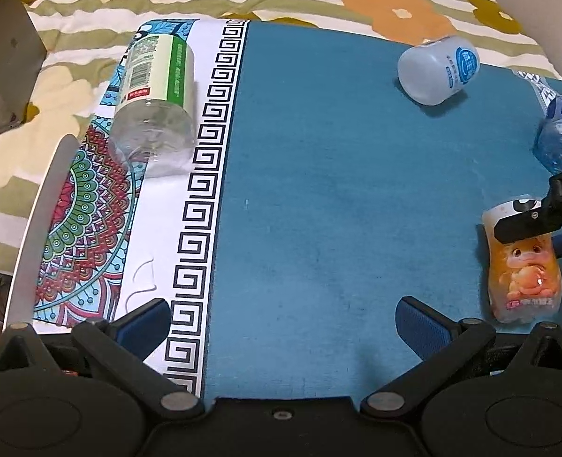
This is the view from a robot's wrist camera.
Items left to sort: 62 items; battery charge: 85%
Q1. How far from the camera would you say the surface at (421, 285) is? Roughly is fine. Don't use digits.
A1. twenty-four centimetres

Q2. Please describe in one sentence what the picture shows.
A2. The picture shows a black gripper above a blue surface with a Greek key border, on which lie clear plastic bottles and an orange item bearing a cartoon-like figure.

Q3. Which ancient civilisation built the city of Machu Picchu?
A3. The Inca civilisation

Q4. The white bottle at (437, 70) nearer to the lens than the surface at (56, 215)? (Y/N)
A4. N

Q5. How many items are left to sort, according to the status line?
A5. 62 items

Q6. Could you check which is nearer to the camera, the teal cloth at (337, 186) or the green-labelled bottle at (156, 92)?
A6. the green-labelled bottle

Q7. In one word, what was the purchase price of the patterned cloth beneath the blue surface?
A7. Unknown

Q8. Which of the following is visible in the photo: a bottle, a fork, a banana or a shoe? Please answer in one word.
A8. Bottle

